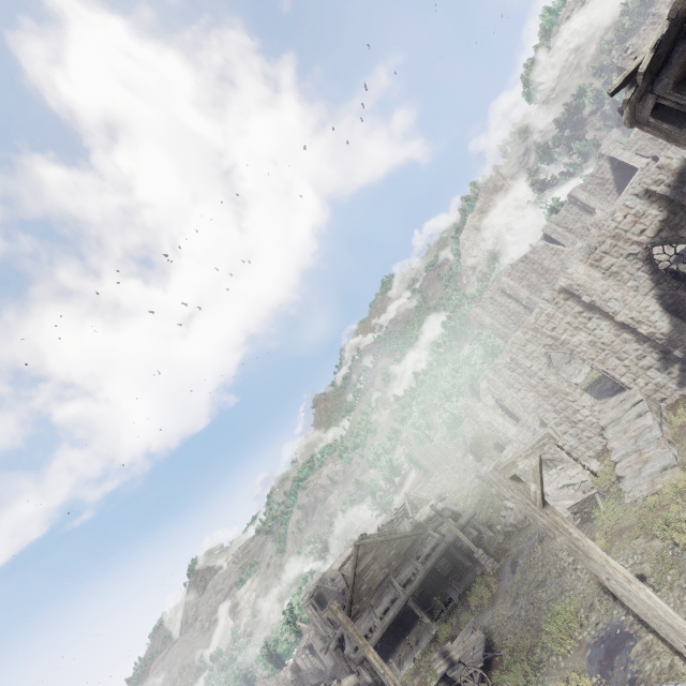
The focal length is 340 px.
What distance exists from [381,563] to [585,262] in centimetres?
2321

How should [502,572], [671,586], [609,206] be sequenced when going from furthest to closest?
[609,206] > [502,572] > [671,586]

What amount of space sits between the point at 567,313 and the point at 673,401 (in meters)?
6.09

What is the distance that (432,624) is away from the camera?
20.8 meters

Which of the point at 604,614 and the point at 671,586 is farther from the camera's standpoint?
the point at 604,614

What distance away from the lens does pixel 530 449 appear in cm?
526

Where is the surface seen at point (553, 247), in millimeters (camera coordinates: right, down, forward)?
(21108, -9614, 34375)

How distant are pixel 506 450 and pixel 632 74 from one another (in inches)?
957

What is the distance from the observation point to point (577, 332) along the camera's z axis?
17953 millimetres

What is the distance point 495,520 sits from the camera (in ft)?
85.4

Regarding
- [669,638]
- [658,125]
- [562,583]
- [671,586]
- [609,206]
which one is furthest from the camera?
[609,206]

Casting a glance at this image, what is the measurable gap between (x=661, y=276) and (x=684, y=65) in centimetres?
988

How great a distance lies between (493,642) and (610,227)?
63.0 feet

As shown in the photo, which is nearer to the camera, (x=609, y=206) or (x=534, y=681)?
(x=534, y=681)

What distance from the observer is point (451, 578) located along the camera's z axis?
22.0 m

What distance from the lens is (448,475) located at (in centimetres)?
7244

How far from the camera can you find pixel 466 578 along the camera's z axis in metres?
22.2

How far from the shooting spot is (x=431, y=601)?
23250 mm

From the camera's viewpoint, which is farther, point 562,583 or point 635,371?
point 635,371

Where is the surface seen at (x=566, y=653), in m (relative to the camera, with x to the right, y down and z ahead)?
(7.26, 10.09, 11.15)

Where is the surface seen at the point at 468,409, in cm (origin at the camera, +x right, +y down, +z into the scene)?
(1066, 567, 2903)

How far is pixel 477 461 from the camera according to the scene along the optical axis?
1447 inches

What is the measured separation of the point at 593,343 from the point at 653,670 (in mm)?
13289
